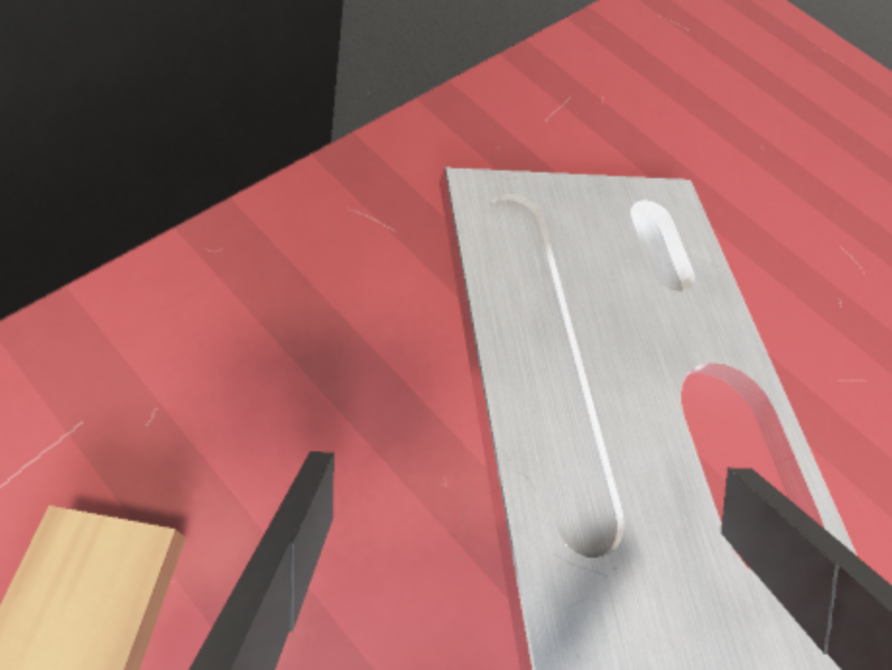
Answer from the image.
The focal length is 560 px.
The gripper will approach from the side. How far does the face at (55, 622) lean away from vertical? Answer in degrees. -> 90 deg
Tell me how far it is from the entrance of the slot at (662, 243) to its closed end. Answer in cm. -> 0.8 cm
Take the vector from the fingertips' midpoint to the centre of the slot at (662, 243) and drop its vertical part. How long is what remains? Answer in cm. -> 12.2 cm
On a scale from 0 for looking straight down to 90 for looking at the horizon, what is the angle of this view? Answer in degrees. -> 29 deg
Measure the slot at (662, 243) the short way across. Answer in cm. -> 1.9 cm
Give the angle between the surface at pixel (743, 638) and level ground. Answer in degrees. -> 0 deg
